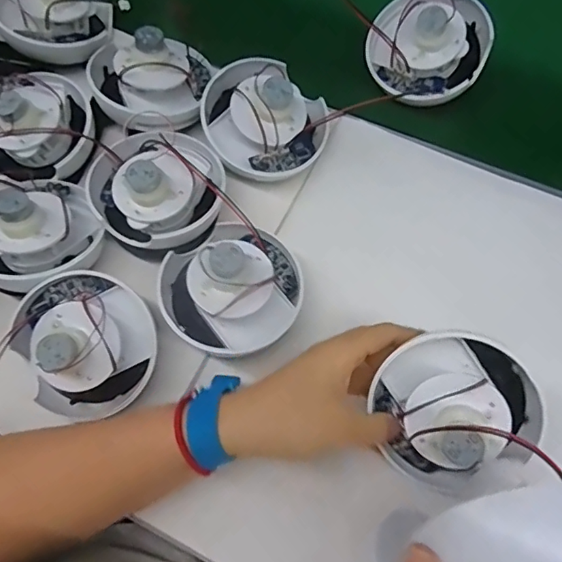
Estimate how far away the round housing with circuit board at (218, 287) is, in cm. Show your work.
Edges: (157, 289), (303, 289)
Real size ≈ 10.8 cm
Size in the image = 303 − 157 = 146 px
Focal length ≈ 520 px
Depth = focal length × real size ÷ size in the image = 520 × 10.8 ÷ 146 = 38.5 cm
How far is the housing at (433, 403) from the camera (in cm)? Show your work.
Edges: (368, 410), (544, 411)
Real size ≈ 11.7 cm
Size in the image = √((544 − 368)² + (411 − 410)²) = 176 px
Depth = focal length × real size ÷ size in the image = 520 × 11.7 ÷ 176 = 34.6 cm
